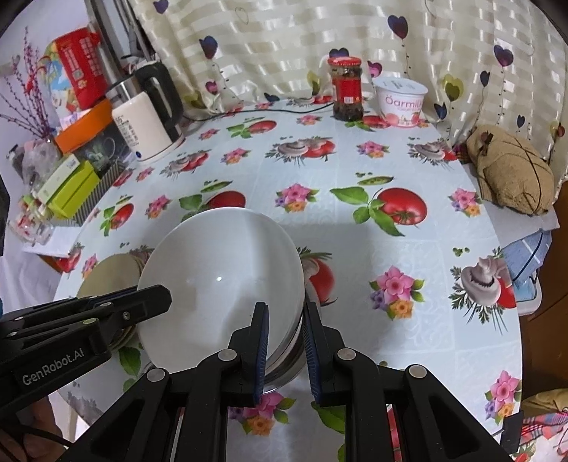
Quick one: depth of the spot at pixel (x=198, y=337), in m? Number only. 0.152
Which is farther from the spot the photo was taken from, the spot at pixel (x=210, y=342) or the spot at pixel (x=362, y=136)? spot at pixel (x=362, y=136)
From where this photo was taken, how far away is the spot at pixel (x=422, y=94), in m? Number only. 0.330
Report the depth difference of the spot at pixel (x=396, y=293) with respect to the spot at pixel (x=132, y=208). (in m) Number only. -0.188
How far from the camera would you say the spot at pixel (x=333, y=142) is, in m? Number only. 0.390
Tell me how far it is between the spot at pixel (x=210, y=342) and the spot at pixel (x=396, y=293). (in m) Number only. 0.174
